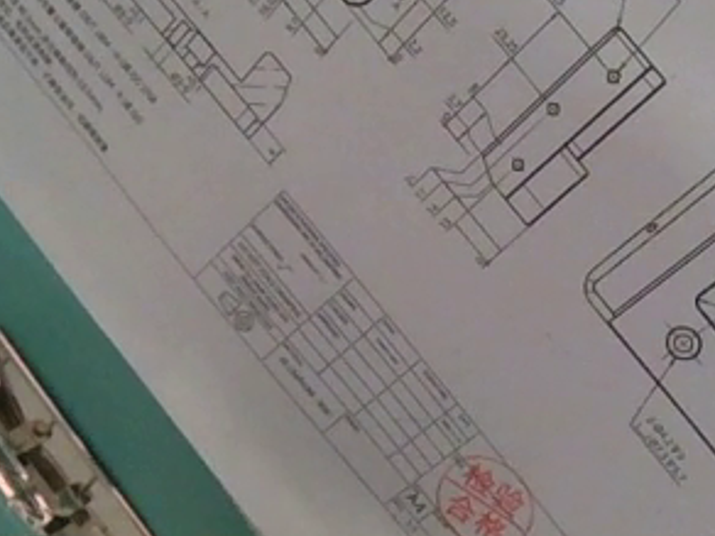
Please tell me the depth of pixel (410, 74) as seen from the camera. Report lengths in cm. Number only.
22.0
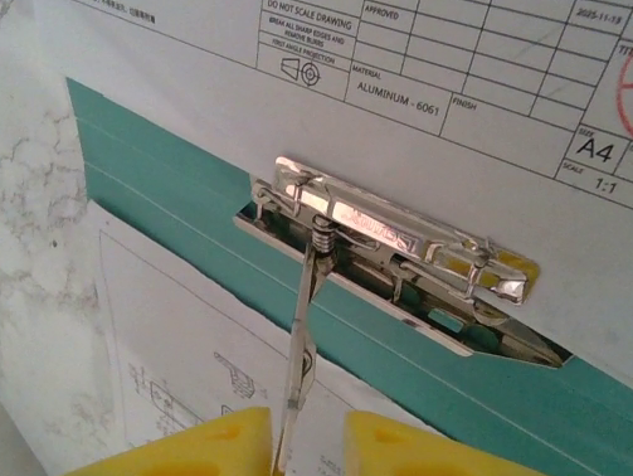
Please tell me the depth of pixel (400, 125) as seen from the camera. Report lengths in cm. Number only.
11.5
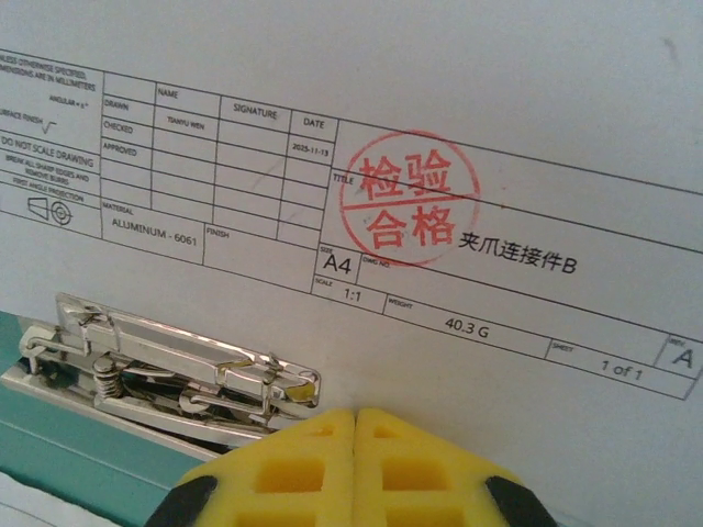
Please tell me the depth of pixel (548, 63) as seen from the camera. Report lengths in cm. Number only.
6.1
